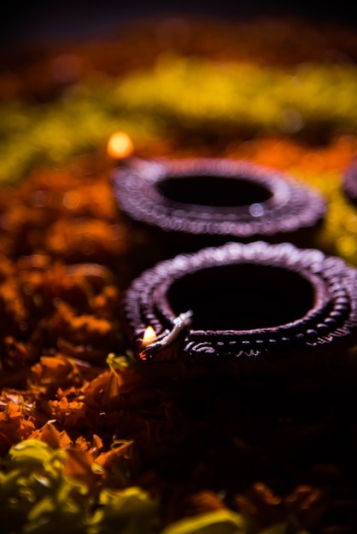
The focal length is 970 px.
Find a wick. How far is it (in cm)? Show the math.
Location: (168, 335)
Edges: (142, 359), (192, 312)
Size in pixels = √((192 - 142)² + (359 - 312)²) = 69 px
True size ≈ 2.0 cm
Distance = focal length × true size / size in pixels = 970 × 2.0 / 69 = 28.1 cm
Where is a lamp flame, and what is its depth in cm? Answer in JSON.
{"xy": [148, 339], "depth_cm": 28.7}
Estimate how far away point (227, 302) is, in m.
0.332
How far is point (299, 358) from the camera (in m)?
0.272
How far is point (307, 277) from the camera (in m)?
0.314
